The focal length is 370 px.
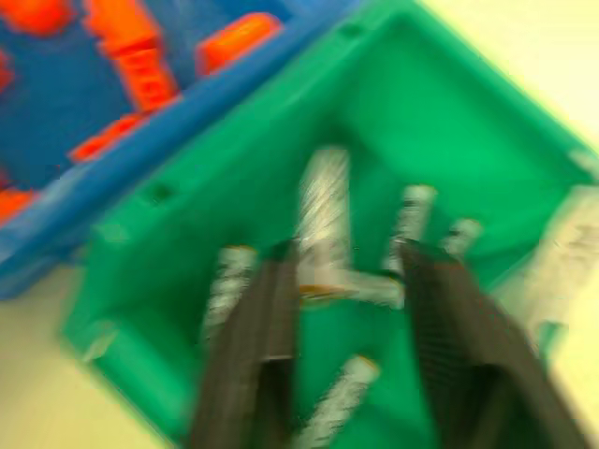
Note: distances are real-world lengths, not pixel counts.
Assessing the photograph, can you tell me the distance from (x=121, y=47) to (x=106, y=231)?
12.1 cm

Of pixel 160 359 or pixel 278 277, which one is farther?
pixel 160 359

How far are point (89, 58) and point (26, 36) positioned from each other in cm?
3.1

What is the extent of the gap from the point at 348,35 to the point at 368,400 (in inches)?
5.78

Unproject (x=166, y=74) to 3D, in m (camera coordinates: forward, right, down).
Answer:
(0.189, -0.067, -0.077)

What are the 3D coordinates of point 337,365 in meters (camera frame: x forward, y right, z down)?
(0.161, 0.018, 0.061)

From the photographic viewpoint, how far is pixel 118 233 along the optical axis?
0.092m

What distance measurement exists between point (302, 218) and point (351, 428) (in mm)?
92

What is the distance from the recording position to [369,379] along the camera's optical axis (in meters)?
0.161

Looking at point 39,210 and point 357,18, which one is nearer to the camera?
point 39,210

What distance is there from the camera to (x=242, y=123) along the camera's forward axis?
0.366 ft

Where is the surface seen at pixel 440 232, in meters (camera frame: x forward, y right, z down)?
(0.191, 0.075, 0.004)

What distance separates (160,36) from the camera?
0.194 m

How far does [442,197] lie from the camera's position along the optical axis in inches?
7.61

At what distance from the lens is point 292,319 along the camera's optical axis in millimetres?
66

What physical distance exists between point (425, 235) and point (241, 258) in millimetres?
95

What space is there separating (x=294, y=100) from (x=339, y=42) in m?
0.029

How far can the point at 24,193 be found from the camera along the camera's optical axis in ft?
0.525

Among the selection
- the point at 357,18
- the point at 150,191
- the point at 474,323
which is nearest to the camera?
the point at 474,323

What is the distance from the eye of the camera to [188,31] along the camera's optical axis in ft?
0.647

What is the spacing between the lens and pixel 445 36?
0.139 metres

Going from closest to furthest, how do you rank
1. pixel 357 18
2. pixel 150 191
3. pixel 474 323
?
pixel 474 323, pixel 150 191, pixel 357 18

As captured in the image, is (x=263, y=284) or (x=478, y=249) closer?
(x=263, y=284)
